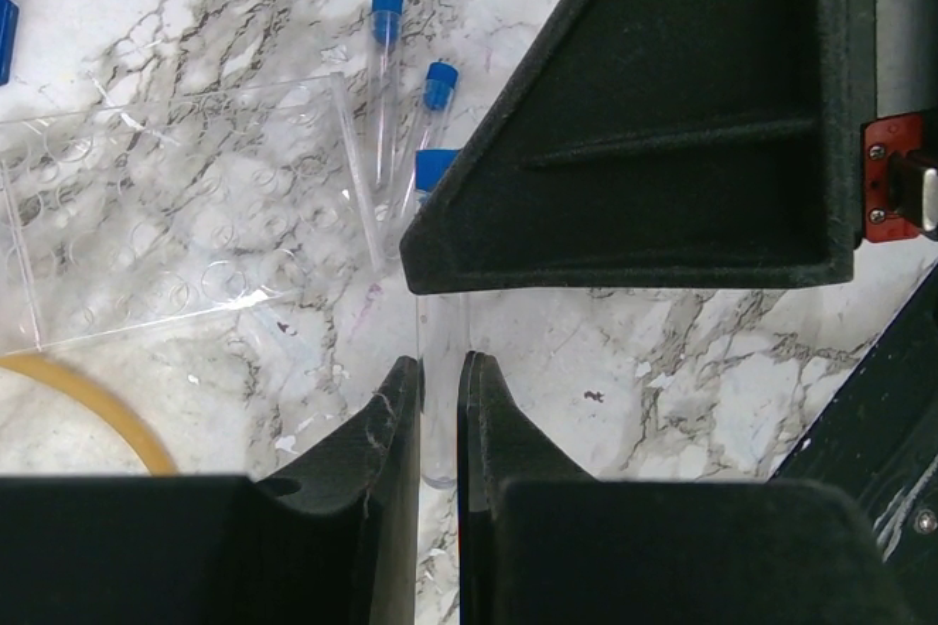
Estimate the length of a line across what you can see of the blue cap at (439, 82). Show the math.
True span ≈ 1.9 cm
Opposite edges: (431, 109), (446, 64)
Apparent span = √((446 - 431)² + (109 - 64)²) = 47 px
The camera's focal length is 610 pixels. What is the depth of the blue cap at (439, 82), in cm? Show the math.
Depth = focal length × true span / apparent span = 610 × 1.9 / 47 = 24.7 cm
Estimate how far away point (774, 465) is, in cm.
29.0
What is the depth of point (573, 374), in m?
0.270
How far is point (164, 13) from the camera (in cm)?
24.0
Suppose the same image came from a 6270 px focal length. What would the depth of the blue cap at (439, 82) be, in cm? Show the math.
Depth = focal length × true span / apparent span = 6270 × 1.9 / 47 = 253.5 cm
